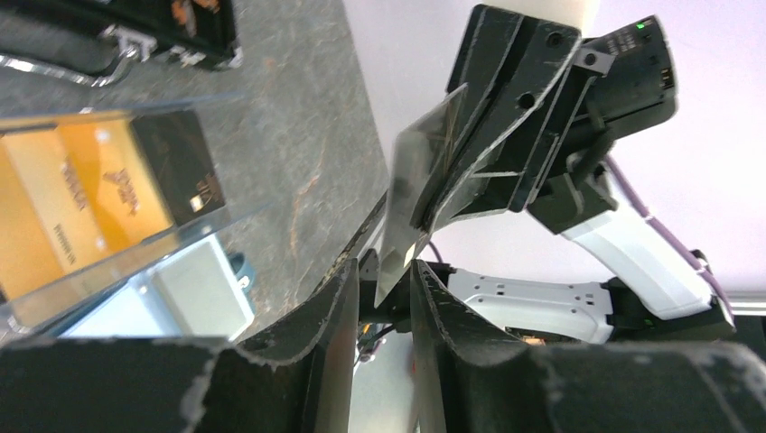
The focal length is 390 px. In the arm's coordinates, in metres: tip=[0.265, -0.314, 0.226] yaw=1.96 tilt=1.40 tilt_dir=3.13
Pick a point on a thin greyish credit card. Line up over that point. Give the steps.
Thin greyish credit card: pixel (420, 194)
Going straight down, the gripper lands at: (54, 286)
Gap right in the image ≈ 0.019 m
Gap up in the image ≈ 0.033 m
Image right, in the arm's axes = (cos(yaw), sin(yaw)) = (cos(1.96), sin(1.96)) = (-0.379, 0.925)
Image up, in the arm's axes = (-sin(yaw), cos(yaw)) = (-0.925, -0.379)
Move = gap right × image right + gap up × image up = 0.019 × (-0.379, 0.925) + 0.033 × (-0.925, -0.379) = (-0.038, 0.005) m
Target = tip + move = (0.265, -0.314) + (-0.038, 0.005) = (0.227, -0.309) m
Distance to move = √((-0.038)² + 0.005²) = 0.038 m
Already lined up (within 0.02 m)? 0.038 ≥ 0.02, so no
